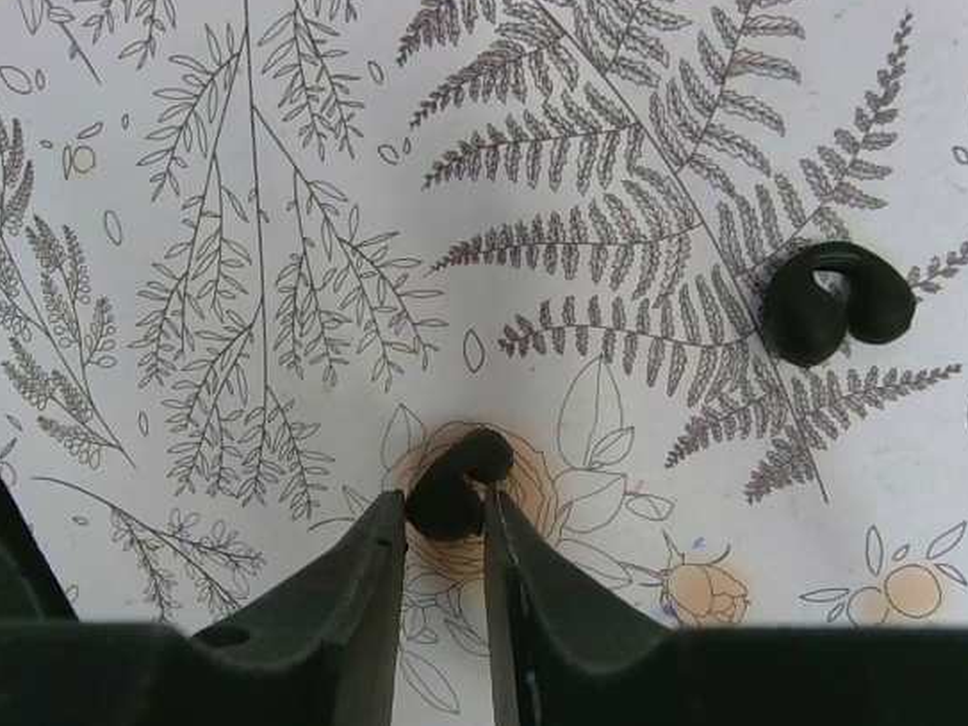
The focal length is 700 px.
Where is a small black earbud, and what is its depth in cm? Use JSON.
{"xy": [459, 480], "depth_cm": 16.2}
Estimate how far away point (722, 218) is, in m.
0.143
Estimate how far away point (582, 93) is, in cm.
14.2
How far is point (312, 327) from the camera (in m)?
0.161
